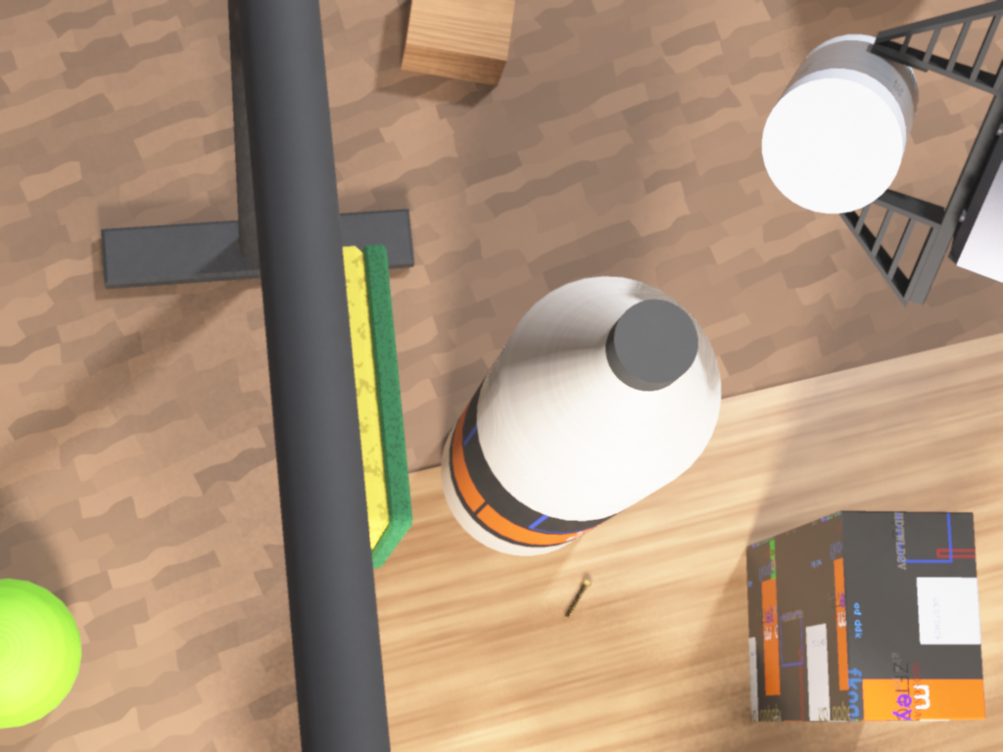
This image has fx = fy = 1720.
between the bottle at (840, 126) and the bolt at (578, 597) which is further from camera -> bolt
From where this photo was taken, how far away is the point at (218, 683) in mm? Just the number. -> 859
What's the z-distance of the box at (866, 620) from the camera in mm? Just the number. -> 749
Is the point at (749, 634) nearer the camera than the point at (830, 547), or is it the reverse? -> point at (830, 547)
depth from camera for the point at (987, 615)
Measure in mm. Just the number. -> 918
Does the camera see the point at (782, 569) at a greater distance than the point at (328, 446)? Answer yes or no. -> yes
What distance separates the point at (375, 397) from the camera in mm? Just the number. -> 436
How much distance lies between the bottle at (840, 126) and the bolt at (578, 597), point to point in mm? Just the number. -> 371
